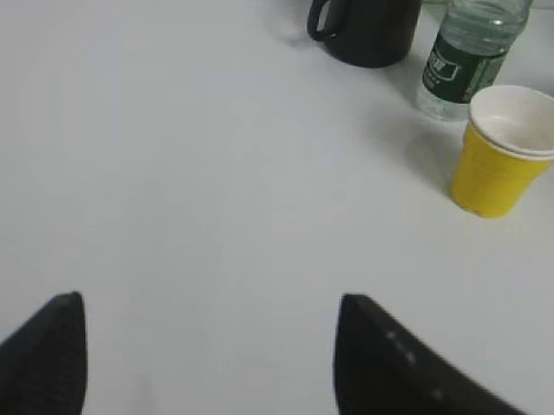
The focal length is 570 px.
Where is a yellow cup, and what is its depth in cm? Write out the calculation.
Pixel: (507, 150)
Edges: (498, 217), (528, 88)
Size in pixels = √((528 - 498)² + (217 - 88)²) = 132 px
Physical size ≈ 9.9 cm
Distance = focal length × physical size / size in pixels = 570 × 9.9 / 132 = 42.8 cm
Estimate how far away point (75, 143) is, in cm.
50.1
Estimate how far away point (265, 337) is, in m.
0.38
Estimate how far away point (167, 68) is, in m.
0.58
